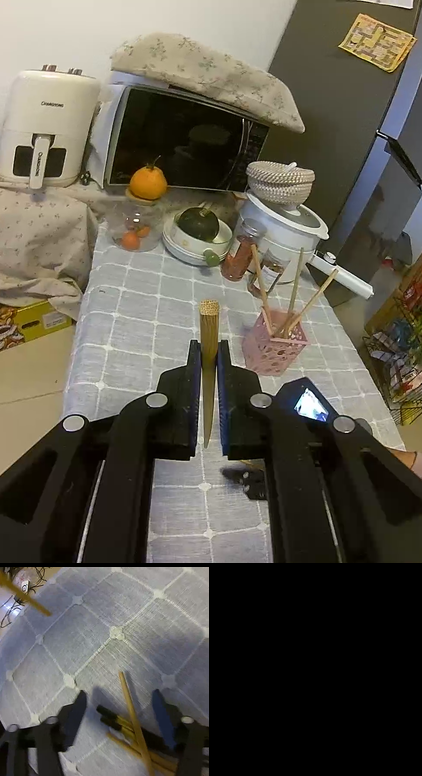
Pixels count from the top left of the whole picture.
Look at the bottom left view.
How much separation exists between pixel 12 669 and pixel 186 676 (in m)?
0.223

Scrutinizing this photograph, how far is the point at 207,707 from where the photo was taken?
108 mm

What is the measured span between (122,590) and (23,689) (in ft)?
0.587

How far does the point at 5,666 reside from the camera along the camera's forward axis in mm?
180

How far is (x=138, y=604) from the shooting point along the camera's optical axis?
0.140m

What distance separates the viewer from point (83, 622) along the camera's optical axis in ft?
0.505

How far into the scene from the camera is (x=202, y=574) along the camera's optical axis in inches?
4.77

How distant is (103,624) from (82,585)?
0.245 ft

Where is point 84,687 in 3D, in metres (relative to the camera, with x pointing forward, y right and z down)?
(0.143, -0.021, 0.016)

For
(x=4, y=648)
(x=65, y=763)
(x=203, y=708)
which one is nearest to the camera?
(x=203, y=708)

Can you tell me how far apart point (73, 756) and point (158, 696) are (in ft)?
0.373

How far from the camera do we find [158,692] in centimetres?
10.6

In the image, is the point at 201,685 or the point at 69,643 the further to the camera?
the point at 69,643

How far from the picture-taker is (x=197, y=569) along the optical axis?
12.4cm

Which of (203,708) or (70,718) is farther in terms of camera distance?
(203,708)

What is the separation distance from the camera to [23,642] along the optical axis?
0.176m

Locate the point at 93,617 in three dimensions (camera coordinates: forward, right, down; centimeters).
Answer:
(15.2, -1.4, -6.2)
